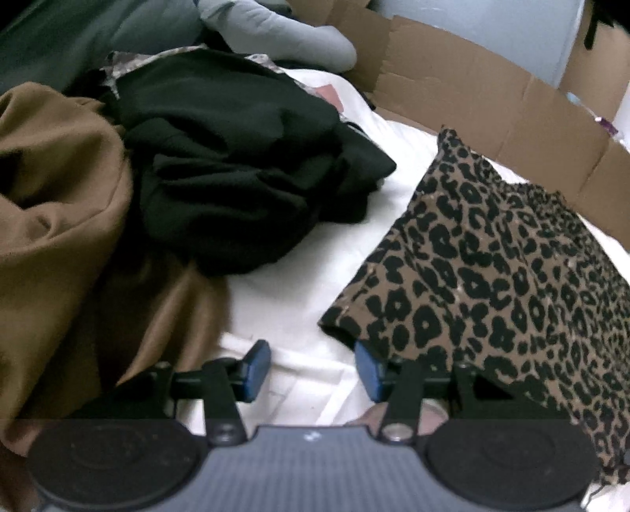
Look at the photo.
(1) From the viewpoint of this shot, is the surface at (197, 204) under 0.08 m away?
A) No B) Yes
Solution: A
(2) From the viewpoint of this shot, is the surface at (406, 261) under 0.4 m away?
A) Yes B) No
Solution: A
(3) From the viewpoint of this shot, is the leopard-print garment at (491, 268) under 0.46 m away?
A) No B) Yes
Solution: B
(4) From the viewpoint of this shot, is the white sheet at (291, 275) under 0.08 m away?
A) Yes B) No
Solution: B
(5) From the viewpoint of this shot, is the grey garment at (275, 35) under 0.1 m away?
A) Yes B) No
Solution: B
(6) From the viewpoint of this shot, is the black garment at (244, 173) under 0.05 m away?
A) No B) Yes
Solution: A
